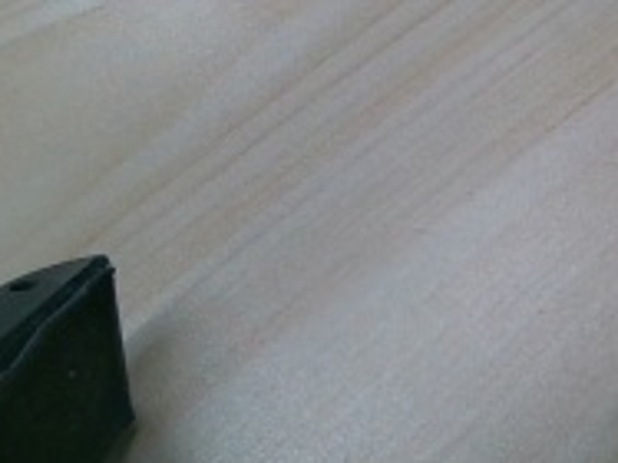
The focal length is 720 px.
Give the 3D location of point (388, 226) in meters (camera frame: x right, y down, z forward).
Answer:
(0.012, -0.001, 0.110)

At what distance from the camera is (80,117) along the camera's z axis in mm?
127

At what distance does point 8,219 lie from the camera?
12.0cm

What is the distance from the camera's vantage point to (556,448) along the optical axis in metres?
0.09

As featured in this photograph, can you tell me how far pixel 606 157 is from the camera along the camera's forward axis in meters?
0.11

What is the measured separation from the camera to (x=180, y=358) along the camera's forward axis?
10.6cm

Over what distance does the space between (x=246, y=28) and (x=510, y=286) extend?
66mm

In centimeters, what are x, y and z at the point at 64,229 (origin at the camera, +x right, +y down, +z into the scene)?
(-3.8, 0.0, 11.8)

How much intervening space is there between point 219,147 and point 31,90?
36 millimetres

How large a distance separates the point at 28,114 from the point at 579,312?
9.7 centimetres

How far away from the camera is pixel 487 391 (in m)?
0.10

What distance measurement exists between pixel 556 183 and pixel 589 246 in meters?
0.01

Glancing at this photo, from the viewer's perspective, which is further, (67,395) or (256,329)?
(256,329)

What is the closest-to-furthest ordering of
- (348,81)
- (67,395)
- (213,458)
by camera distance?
(67,395) < (213,458) < (348,81)

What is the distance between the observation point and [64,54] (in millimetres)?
134

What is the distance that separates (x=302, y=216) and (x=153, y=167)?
26 mm

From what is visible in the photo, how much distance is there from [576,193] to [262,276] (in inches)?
1.98

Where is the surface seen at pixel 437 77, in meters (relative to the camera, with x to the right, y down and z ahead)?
(0.022, -0.026, 0.122)

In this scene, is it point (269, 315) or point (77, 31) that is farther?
point (77, 31)

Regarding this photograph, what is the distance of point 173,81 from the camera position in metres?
0.13

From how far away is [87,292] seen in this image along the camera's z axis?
8.1 centimetres

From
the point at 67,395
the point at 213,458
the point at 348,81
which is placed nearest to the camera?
the point at 67,395
